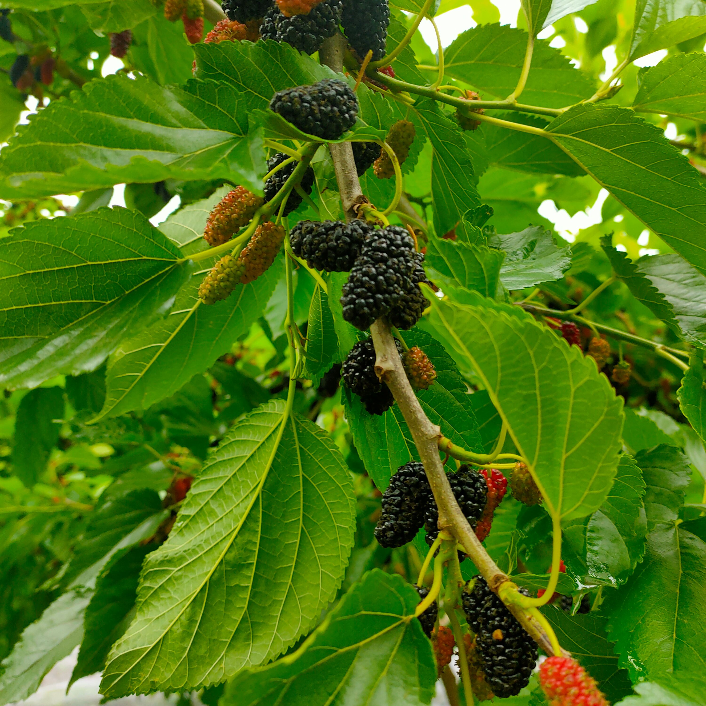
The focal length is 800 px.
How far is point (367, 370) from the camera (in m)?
0.212
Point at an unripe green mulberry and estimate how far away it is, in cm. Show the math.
Position in the image: (231, 215)
Endpoints: (206, 241), (252, 193)
Apparent size = √((252 - 206)² + (241 - 193)²) = 66 px
Real size ≈ 1.9 cm
Distance from the camera = focal length × real size / apparent size = 800 × 1.9 / 66 = 23.0 cm
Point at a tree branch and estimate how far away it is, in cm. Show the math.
Position in the image: (412, 403)
Endpoints: (319, 51), (548, 653)
Apparent size = √((548 - 319)² + (653 - 51)²) = 644 px
Real size ≈ 15.3 cm
Distance from the camera = focal length × real size / apparent size = 800 × 15.3 / 644 = 19.0 cm
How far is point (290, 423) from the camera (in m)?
0.245
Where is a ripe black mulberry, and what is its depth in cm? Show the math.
Position in the image: (499, 639)
Endpoints: (475, 577), (519, 692)
Apparent size = √((519 - 475)² + (692 - 577)²) = 123 px
Real size ≈ 2.7 cm
Distance from the camera = focal length × real size / apparent size = 800 × 2.7 / 123 = 17.6 cm
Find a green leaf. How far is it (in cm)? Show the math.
Position in the image: (241, 559)
Endpoints: (143, 692), (325, 434)
Apparent size = √((325 - 143)² + (692 - 434)²) = 316 px
Real size ≈ 8.6 cm
Distance from the camera = focal length × real size / apparent size = 800 × 8.6 / 316 = 21.8 cm
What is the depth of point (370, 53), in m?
0.225
